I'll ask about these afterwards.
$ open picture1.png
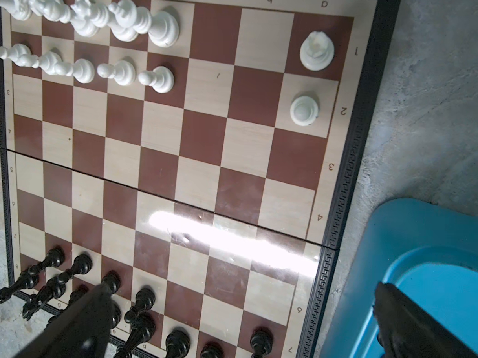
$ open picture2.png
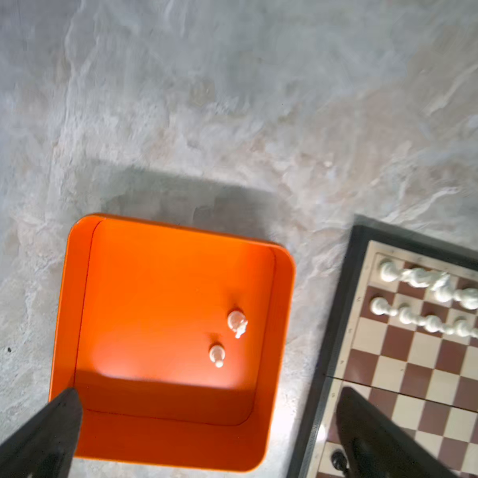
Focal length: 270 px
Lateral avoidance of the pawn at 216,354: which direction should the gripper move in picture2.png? left
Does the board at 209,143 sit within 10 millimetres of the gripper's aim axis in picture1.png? no
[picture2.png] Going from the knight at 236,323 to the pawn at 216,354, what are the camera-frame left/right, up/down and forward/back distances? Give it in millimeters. 19 to the left, 31 down, 11 forward
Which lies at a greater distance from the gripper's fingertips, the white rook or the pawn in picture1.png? white rook
